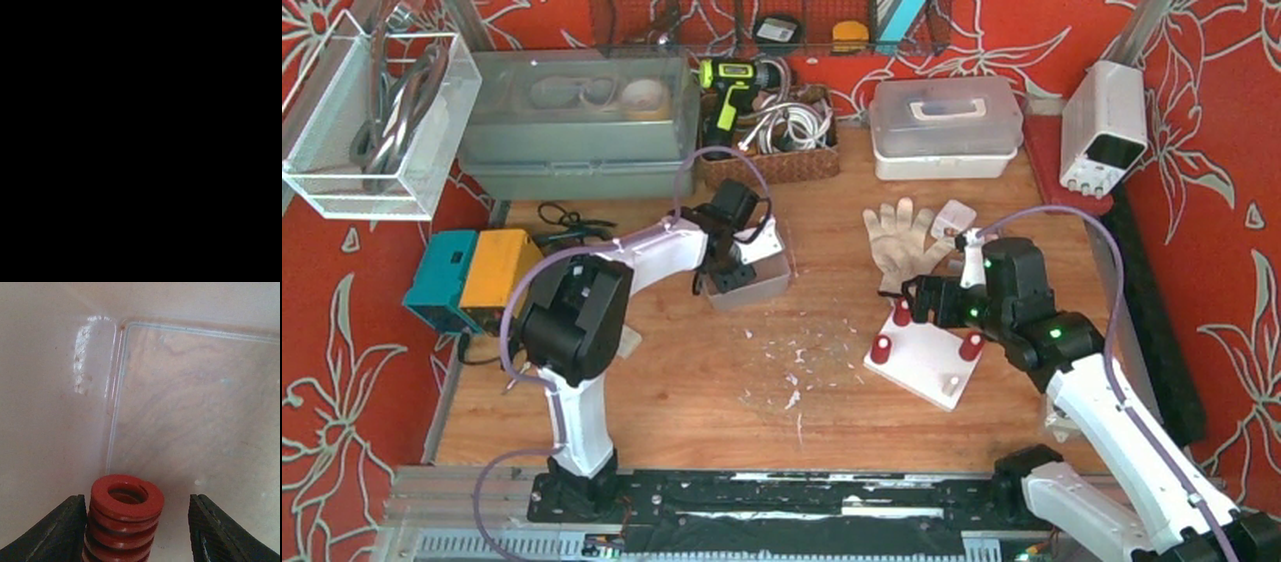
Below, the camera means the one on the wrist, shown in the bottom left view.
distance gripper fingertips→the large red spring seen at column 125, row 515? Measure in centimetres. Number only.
1.8
